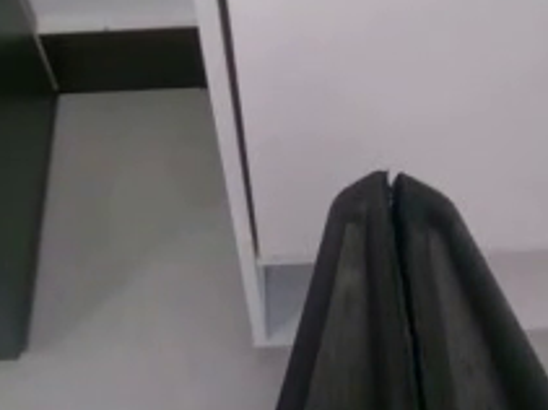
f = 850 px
At what distance from the camera does the spot at (510, 271) appear?
A: 144.2 cm B: 40.8 cm C: 62.1 cm D: 94.6 cm
Answer:
C
Which sits closer to the camera, the spot at (422, 86) or the spot at (115, 86), in this frame?
A: the spot at (115, 86) B: the spot at (422, 86)
Answer:
B
How far away does the spot at (492, 131) sit from the point where this was shot?
A: 41.1 cm B: 73.4 cm
Answer:
A
Does the spot at (440, 105) appear deeper in the image than the spot at (66, 351)?
A: Yes B: No
Answer:
B
Distance of the spot at (22, 208) from the lens?
A: 147.1 cm B: 97.5 cm C: 42.8 cm D: 64.6 cm
Answer:
D
Let me check the distance from the spot at (510, 271) to the spot at (115, 86).
A: 22.5 cm B: 37.5 cm C: 8.1 cm D: 13.5 cm
Answer:
B
What's the length of the vector from the spot at (492, 131) to the spot at (422, 86)?
A: 7.9 cm B: 5.2 cm C: 18.0 cm D: 11.9 cm
Answer:
B
